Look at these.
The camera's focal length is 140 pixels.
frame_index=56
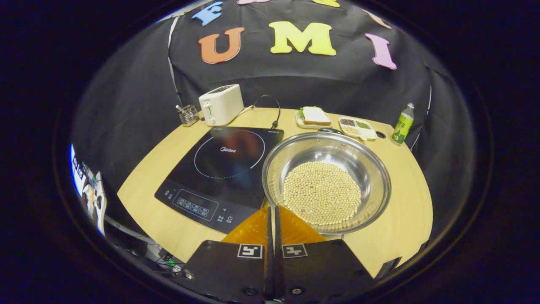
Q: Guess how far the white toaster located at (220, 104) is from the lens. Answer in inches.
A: Approx. 18.8 in
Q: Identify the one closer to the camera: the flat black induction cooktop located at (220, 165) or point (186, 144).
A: The flat black induction cooktop located at (220, 165)
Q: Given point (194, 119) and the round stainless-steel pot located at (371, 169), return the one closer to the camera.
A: The round stainless-steel pot located at (371, 169)
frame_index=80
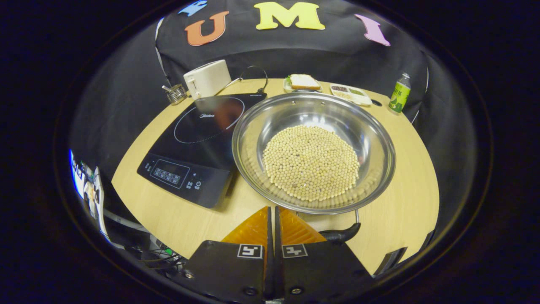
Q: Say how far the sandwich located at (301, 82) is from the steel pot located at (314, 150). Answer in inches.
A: Approx. 14.3 in
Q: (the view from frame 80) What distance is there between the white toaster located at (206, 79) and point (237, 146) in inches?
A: Approx. 16.5 in
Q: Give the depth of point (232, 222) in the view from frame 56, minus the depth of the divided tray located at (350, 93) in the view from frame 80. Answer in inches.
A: -7.9 in
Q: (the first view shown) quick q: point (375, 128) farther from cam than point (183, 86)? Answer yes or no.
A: No
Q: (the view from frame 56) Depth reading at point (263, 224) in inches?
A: Approx. 4.1 in
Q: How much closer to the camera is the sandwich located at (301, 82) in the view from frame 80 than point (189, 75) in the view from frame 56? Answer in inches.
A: 7.3 in
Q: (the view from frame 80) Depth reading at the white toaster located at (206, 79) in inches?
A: Approx. 16.1 in
